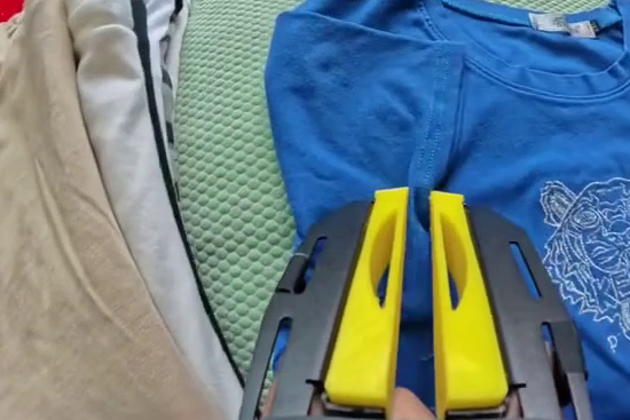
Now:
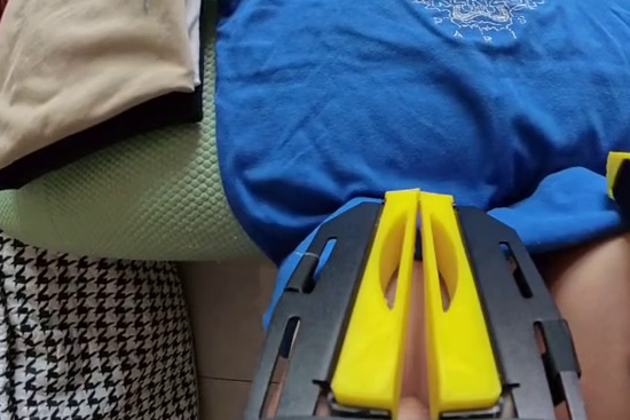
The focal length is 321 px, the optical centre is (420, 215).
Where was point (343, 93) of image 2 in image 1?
out of view
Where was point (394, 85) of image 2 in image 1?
out of view
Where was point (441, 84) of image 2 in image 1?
out of view
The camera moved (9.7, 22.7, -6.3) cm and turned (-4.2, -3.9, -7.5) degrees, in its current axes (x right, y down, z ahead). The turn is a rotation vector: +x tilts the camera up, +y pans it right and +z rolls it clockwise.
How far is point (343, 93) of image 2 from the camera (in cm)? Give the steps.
Match in image 1: out of view, so can't triangulate
Depth ≈ 21.7 cm
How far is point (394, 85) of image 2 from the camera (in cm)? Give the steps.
Match in image 1: out of view, so can't triangulate
Depth ≈ 21.8 cm
